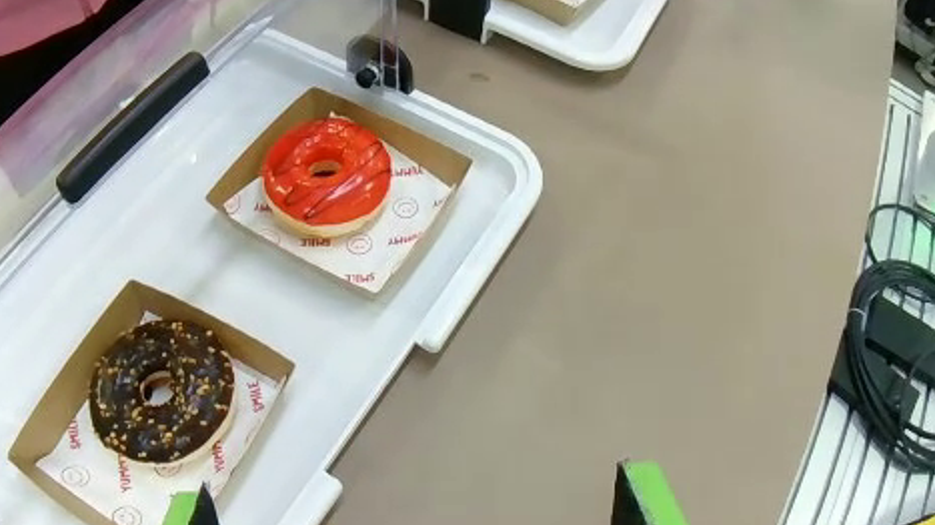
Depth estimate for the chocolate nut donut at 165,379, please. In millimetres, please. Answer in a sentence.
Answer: The chocolate nut donut at 165,379 lies at roughly 419 mm from the camera.
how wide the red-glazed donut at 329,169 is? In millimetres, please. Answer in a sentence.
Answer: From the image, the width of the red-glazed donut at 329,169 is estimated at 87 mm.
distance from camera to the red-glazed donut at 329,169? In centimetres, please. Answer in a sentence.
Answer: In this image, the depth of the red-glazed donut at 329,169 is roughly 50.3 cm.
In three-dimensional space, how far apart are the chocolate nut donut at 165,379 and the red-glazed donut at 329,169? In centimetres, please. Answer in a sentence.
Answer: The red-glazed donut at 329,169 lies at a distance from the chocolate nut donut at 165,379 of about 18.5 cm.
